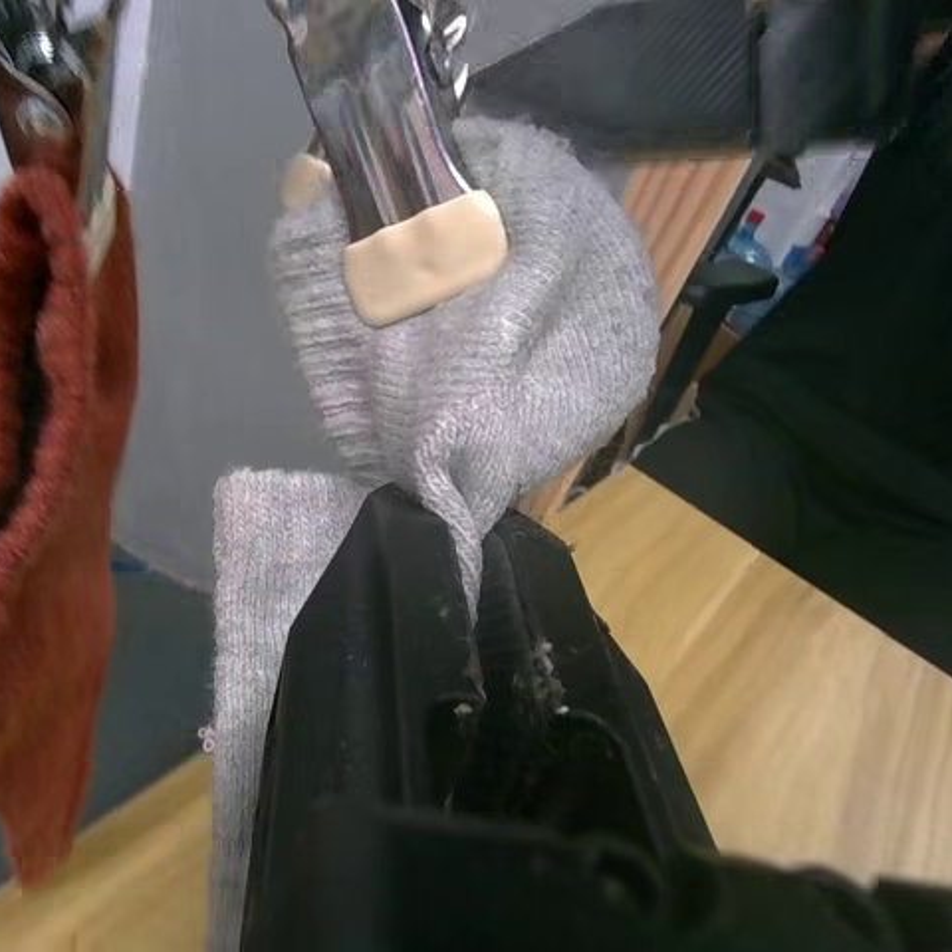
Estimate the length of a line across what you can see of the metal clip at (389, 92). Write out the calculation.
True size: about 2.0 cm
Edges: (313, 120), (463, 66)
Size in pixels = sqrt((463 - 313)^2 + (120 - 66)^2) = 159 px
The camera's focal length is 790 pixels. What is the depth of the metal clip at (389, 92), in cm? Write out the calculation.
Depth = focal length * true size / size in pixels = 790 * 2.0 / 159 = 9.9 cm
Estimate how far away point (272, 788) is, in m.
0.060
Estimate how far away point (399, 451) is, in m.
0.091
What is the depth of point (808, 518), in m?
0.913
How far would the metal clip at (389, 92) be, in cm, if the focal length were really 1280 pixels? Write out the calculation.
Depth = focal length * true size / size in pixels = 1280 * 2.0 / 159 = 16.1 cm
